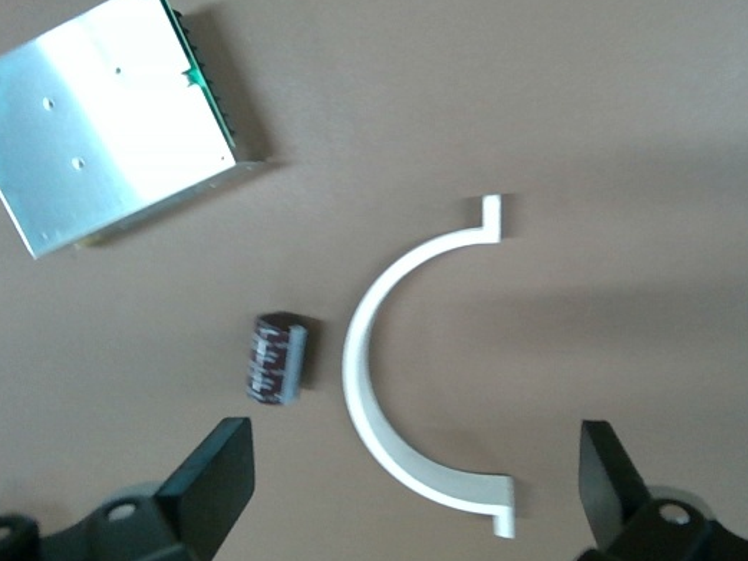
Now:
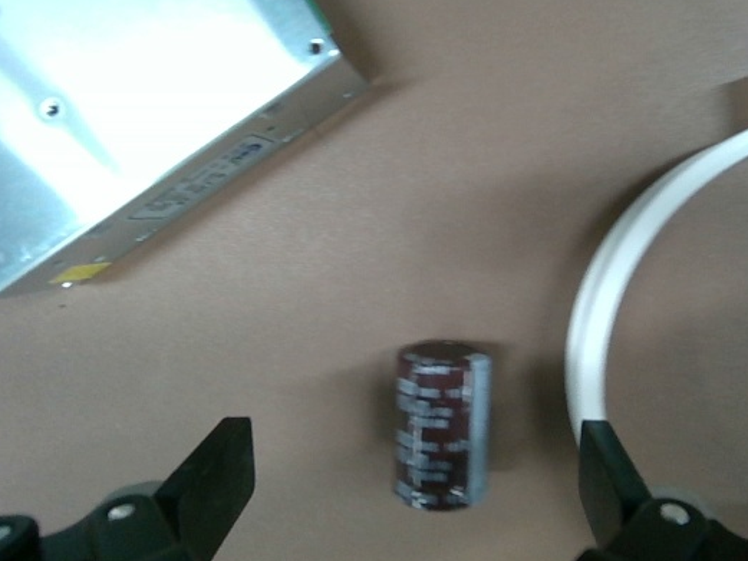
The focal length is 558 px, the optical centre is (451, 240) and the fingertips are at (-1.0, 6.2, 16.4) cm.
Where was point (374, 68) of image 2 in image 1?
[268, 152]
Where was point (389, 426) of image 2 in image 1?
[246, 354]
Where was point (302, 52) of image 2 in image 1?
[218, 158]
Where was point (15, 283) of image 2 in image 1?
[51, 251]
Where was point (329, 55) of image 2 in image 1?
[234, 164]
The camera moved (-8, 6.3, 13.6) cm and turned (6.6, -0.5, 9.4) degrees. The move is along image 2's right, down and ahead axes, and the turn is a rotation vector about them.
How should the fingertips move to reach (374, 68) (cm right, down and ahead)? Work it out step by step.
Match in image 1: (268, 152)
Lens distortion: small
Corrected for the turn = (268, 152) rotated by (-6.6, 0.5, -9.4) degrees = (268, 247)
Shift in y = 247 - 68 = 179 px
Pixels from centre = 247 - 240 = 7 px
Depth = (focal length * move down - pixels from centre * move ahead) / shift = (558 * 6.3 - 7 * 13.6) / 179 = (3515.4 - 95.2) / 179 = 3420.2 / 179 = 19.1 cm
Right of the camera = (x - centre x) * depth / focal length = (374 - 451) * 19.1 / 558 = -2.6 cm
Down from the camera = (y - centre y) * depth / focal length = (68 - 240) * 19.1 / 558 = -5.9 cm
Offset = (right, down, depth) - fingertips = (-2.6, -5.9, 19.1) - (-1.0, 6.2, 16.4) = (-1.6, -12.1, 2.7) cm
Between the fingers? no
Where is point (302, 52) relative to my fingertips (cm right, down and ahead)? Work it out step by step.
Match in image 1: (218, 158)
Lens distortion: small
Corrected for the turn = (218, 158) rotated by (-6.6, 0.5, -9.4) degrees = (220, 261)
Shift in y = 261 - 52 = 209 px
Pixels from centre = 261 - 240 = 21 px
Depth = (focal length * move down - pixels from centre * move ahead) / shift = (558 * 6.3 - 21 * 13.6) / 209 = (3515.4 - 285.6) / 209 = 3229.8 / 209 = 15.5 cm
Right of the camera = (x - centre x) * depth / focal length = (302 - 451) * 15.5 / 558 = -4.1 cm
Down from the camera = (y - centre y) * depth / focal length = (52 - 240) * 15.5 / 558 = -5.2 cm
Offset = (right, down, depth) - fingertips = (-4.1, -5.2, 15.5) - (-1.0, 6.2, 16.4) = (-3.1, -11.4, -0.9) cm
Between the fingers? no
